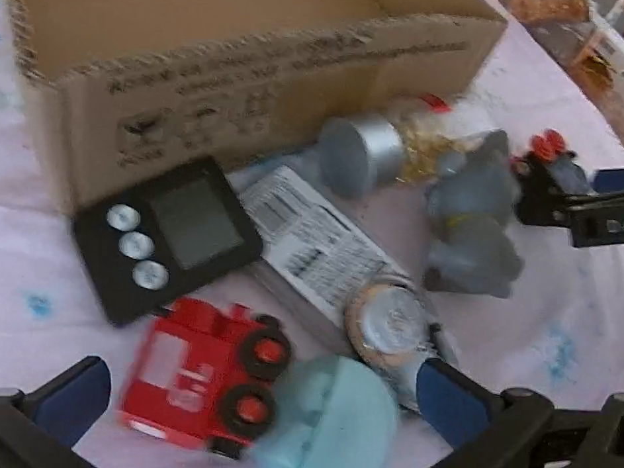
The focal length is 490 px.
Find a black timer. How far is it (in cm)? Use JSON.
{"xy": [165, 237], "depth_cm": 19.0}
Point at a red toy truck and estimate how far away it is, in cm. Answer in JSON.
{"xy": [204, 386], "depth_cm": 14.3}
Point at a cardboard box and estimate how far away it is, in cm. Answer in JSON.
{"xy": [271, 79], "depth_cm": 18.7}
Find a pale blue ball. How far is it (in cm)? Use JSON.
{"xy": [328, 436], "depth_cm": 15.9}
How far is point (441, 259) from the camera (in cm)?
19.8
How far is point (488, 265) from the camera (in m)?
0.193
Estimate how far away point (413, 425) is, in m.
0.186
